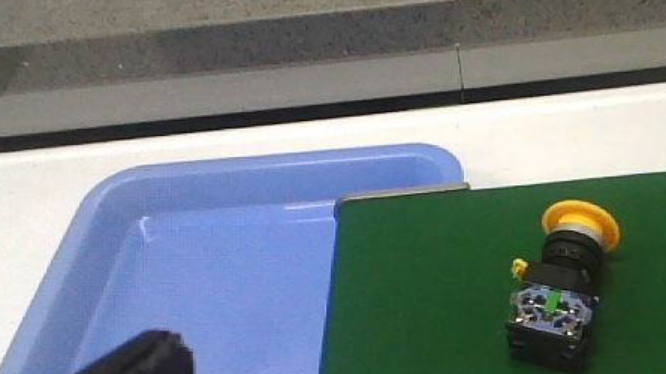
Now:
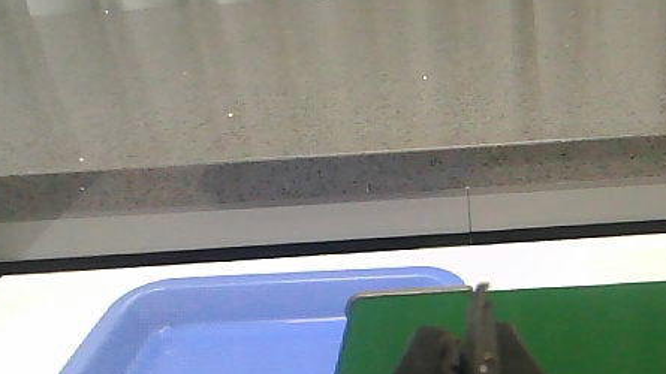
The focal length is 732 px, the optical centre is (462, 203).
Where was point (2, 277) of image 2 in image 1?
out of view
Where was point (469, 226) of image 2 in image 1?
[462, 83]
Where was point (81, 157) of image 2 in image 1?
[17, 26]
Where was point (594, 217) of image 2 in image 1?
[598, 68]
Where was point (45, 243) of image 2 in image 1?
out of view
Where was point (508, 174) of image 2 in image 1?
[502, 26]
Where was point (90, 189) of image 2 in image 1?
[34, 63]
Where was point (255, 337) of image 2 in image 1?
[241, 226]
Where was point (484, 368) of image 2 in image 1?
on the gripper
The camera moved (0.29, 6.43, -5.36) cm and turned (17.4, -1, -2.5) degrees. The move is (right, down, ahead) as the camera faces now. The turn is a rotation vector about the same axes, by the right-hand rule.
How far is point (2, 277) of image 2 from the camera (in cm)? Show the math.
Same point in image 1: out of view, so can't triangulate
Depth by eye: about 64.5 cm
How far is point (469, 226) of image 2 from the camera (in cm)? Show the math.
Same point in image 1: (462, 83)
Lens distortion: small
Without the rotation = (462, 83) rotated by (-17.4, 1, 2.5) degrees = (475, 307)
Parallax in y = 307 - 226 = 81 px
Pixels from centre = 307 - 203 = 104 px
Depth = (focal length * move down - pixels from centre * move ahead) / parallax = (732 * 6.43 - 104 * (-5.36)) / 81 = (4706.76 - (-557.44)) / 81 = 5264.2 / 81 = 65.0 cm
